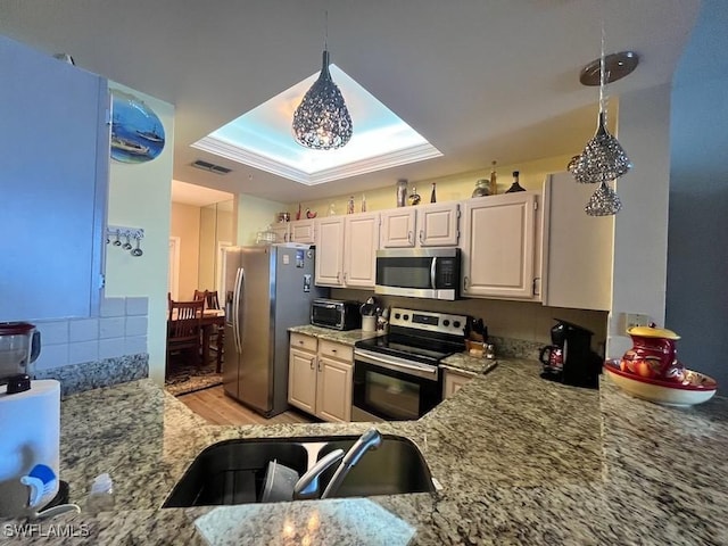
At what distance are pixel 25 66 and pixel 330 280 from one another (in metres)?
2.53

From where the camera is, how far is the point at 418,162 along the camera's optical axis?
2389 mm

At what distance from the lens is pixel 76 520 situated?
44 centimetres

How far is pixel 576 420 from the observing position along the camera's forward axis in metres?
1.19

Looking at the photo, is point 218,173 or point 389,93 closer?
point 389,93

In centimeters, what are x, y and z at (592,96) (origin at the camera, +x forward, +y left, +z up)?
(145, -113, 88)

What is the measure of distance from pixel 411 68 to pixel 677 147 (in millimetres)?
1633

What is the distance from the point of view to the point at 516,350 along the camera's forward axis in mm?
2215

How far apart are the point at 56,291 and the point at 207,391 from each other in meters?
3.20

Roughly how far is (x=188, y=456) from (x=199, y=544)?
54 centimetres

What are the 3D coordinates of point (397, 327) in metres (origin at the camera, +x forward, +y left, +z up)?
(2.76, -0.32, -0.51)

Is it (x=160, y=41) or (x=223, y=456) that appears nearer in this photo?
(x=223, y=456)

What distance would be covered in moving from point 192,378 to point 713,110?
5.07 metres

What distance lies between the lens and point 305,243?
332 centimetres

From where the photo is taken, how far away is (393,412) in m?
2.20

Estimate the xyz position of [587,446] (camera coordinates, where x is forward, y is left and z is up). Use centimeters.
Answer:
(100, -76, -59)

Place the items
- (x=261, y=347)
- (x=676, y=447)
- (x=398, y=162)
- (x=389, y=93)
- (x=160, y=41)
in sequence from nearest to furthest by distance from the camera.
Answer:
(x=676, y=447), (x=160, y=41), (x=389, y=93), (x=398, y=162), (x=261, y=347)

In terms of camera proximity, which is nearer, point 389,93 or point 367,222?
point 389,93

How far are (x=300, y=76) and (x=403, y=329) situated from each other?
6.82 feet

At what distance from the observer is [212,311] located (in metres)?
4.75

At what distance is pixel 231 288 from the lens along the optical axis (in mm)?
3197

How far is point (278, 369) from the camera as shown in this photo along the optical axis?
113 inches

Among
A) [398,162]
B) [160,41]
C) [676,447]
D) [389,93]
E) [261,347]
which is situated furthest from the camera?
[261,347]
